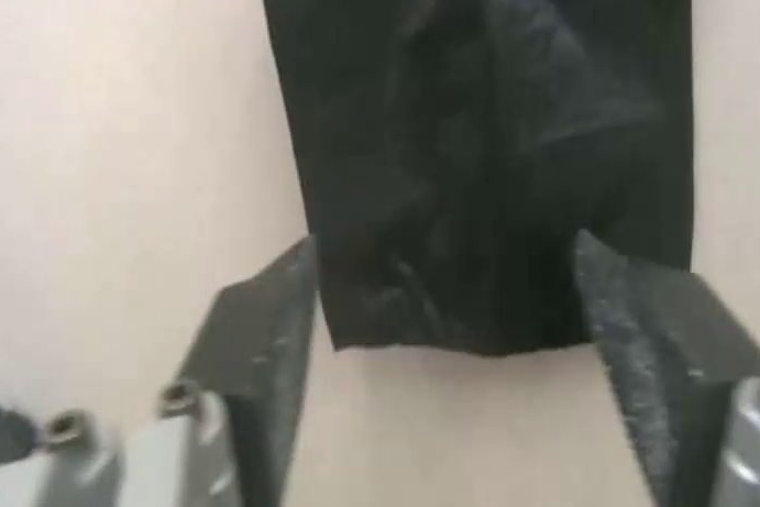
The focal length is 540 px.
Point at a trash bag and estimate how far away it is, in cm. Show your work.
Position in the image: (480, 25)
Opposite edges: (287, 111), (691, 111)
Span in pixels = 691 - 287 = 404 px
Physical span: about 30.7 cm
Depth = focal length * physical span / span in pixels = 540 * 30.7 / 404 = 41.0 cm
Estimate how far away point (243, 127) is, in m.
0.53
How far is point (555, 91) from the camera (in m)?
0.38
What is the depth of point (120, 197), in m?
0.61
